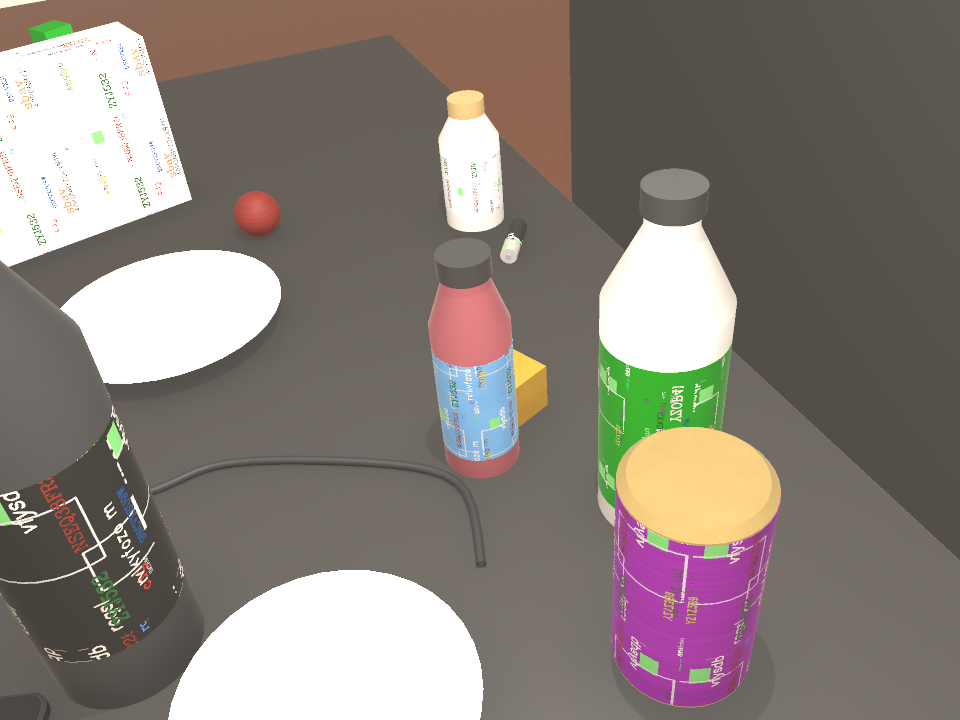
Roughly how far is the battery at (513, 241) from the can at (690, 562) in the actual scene in mm? Format: JSON
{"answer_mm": 424}
The bottle at (473, 362) or the can at (690, 562), which one's closer? Format: JSON
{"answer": "can"}
Tell me which of the spot at pixel (580, 455) and the battery at (513, 241) sits nearer to the lens. Format: JSON
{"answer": "spot at pixel (580, 455)"}
Which is more close to camera, the spot at pixel (377, 96) or the spot at pixel (479, 708)? Format: JSON
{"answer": "spot at pixel (479, 708)"}
Say the depth of the spot at pixel (166, 83). Answer in mm. Format: JSON
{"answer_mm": 1125}
